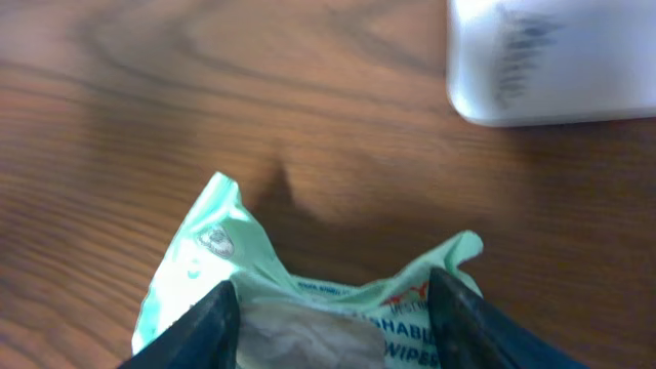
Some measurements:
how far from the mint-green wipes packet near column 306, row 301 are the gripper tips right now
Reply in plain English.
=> My estimate: 0.006 meters.
